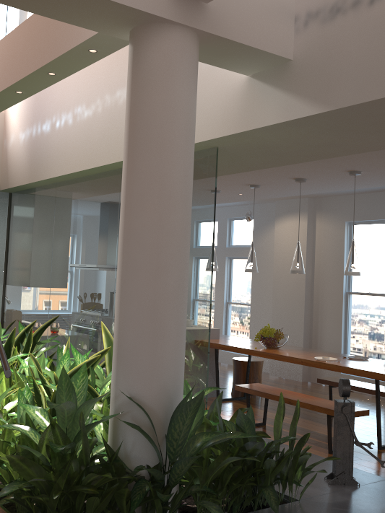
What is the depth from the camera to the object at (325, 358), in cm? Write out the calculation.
Edge pixels: (314, 358), (337, 359)
True span parallel to the image plane ≈ 22.9 cm
Apparent span = √((337 − 314)² + (359 − 358)²) = 23 px
Focal length ≈ 640 px
Depth = focal length × true span / apparent span = 640 × 22.9 / 23 = 637.2 cm
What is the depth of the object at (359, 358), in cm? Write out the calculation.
Edge pixels: (347, 357), (368, 358)
True span parallel to the image plane ≈ 21.8 cm
Apparent span = √((368 − 347)² + (358 − 357)²) = 21 px
Depth = focal length × true span / apparent span = 640 × 21.8 / 21 = 664.4 cm
